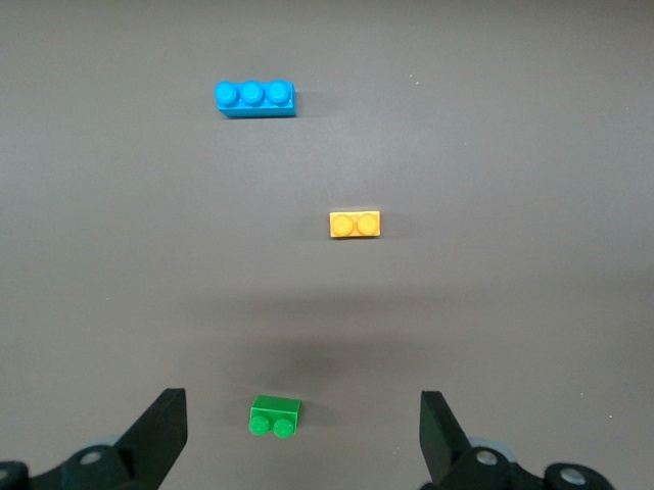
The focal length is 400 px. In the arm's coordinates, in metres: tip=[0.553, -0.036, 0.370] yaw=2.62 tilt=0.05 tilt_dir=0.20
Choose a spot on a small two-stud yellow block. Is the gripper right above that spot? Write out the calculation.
Small two-stud yellow block: at (358, 224)
Spot straight below the gripper: (333, 261)
Error right in the image ≈ 0.033 m
Error up in the image ≈ 0.053 m
Image right, in the arm's axes = (cos(yaw), sin(yaw)) = (cos(2.62), sin(2.62)) = (-0.867, 0.498)
Image up, in the arm's axes = (-sin(yaw), cos(yaw)) = (-0.498, -0.867)
Move = error right × image right + error up × image up = 0.033 × (-0.867, 0.498) + 0.053 × (-0.498, -0.867) = (-0.055, -0.030) m
Goal = tip + move = (0.553, -0.036) + (-0.055, -0.030) = (0.498, -0.066) m
Length of the move = √((-0.055)² + (-0.030)²) = 0.063 m
Lined up (within 0.02 m)? 0.063 ≥ 0.02, so no
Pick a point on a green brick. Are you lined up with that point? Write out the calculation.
Green brick: at (273, 413)
Spot straight below the gripper: (333, 261)
Error right in the image ≈ -0.081 m
Error up in the image ≈ -0.196 m
Image right, in the arm's axes = (cos(yaw), sin(yaw)) = (cos(2.62), sin(2.62)) = (-0.867, 0.498)
Image up, in the arm's axes = (-sin(yaw), cos(yaw)) = (-0.498, -0.867)
Move = error right × image right + error up × image up = -0.081 × (-0.867, 0.498) + (-0.196) × (-0.498, -0.867) = (0.168, 0.130) m
Goal = tip + move = (0.553, -0.036) + (0.168, 0.130) = (0.721, 0.094) m
Length of the move = √(0.168² + 0.130²) = 0.212 m
Lined up (within 0.02 m)? 0.212 ≥ 0.02, so no
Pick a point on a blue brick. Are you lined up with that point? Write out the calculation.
Blue brick: at (250, 99)
Spot straight below the gripper: (333, 261)
Error right in the image ≈ -0.094 m
Error up in the image ≈ 0.206 m
Image right, in the arm's axes = (cos(yaw), sin(yaw)) = (cos(2.62), sin(2.62)) = (-0.867, 0.498)
Image up, in the arm's axes = (-sin(yaw), cos(yaw)) = (-0.498, -0.867)
Move = error right × image right + error up × image up = -0.094 × (-0.867, 0.498) + 0.206 × (-0.498, -0.867) = (-0.021, -0.225) m
Goal = tip + move = (0.553, -0.036) + (-0.021, -0.225) = (0.532, -0.261) m
Length of the move = √((-0.021)² + (-0.225)²) = 0.226 m
Lined up (within 0.02 m)? 0.226 ≥ 0.02, so no
